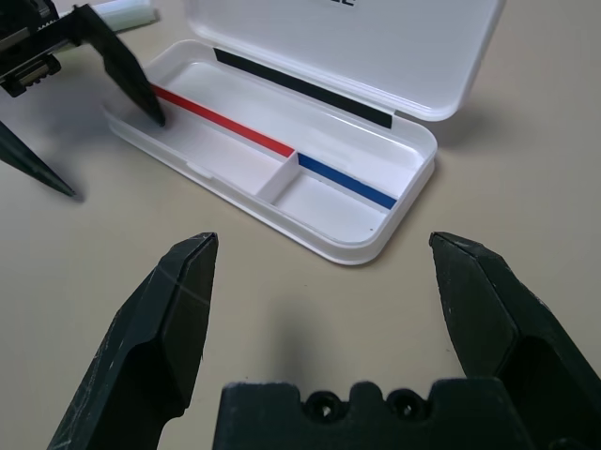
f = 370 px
Q: Point (91, 378) and the pencil case near (348, 251): which of them is farther from the lens?
A: the pencil case near (348, 251)
Q: What is the depth value of point (24, 19)?
A: 7.9 inches
Q: Identify the one closer to the camera: point (108, 248) or point (168, 382).
A: point (168, 382)
Q: Can you measure point (24, 19) to the pencil case near (348, 251)?
A: 8.4 inches
Q: Is the camera more than 10 inches away from point (446, 221)? True or false?
A: false
